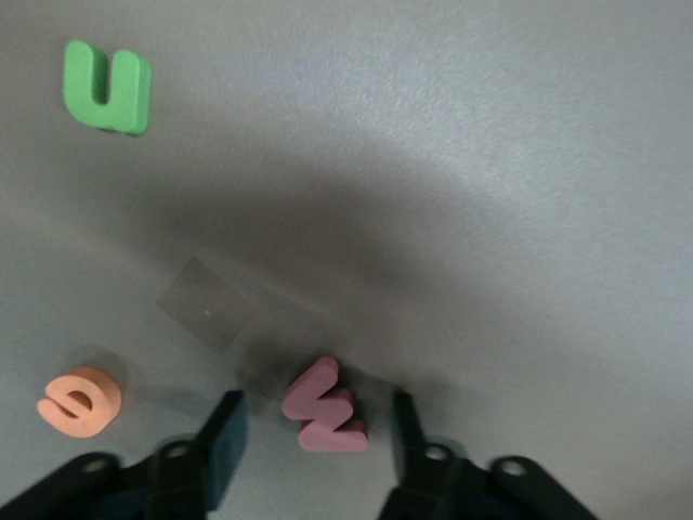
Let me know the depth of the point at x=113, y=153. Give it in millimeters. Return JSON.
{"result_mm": 139}
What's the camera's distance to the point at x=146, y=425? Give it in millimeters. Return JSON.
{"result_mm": 160}
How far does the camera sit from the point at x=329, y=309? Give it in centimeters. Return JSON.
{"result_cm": 14.7}
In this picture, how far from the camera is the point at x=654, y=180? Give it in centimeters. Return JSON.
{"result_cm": 13.3}
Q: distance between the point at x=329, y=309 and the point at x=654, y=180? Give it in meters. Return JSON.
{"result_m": 0.114}
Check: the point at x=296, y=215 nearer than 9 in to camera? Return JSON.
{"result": true}
